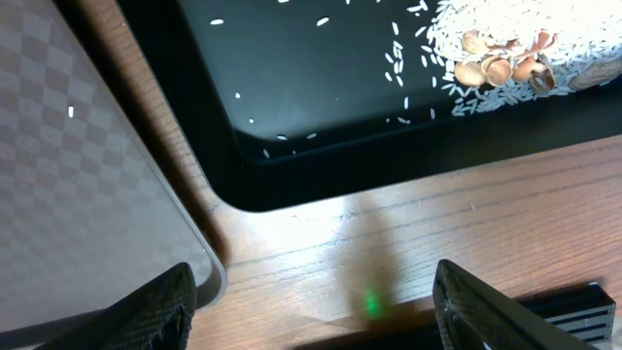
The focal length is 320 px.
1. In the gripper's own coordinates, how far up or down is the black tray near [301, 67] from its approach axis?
up: 5.2 cm
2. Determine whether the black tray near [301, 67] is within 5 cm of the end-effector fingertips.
no
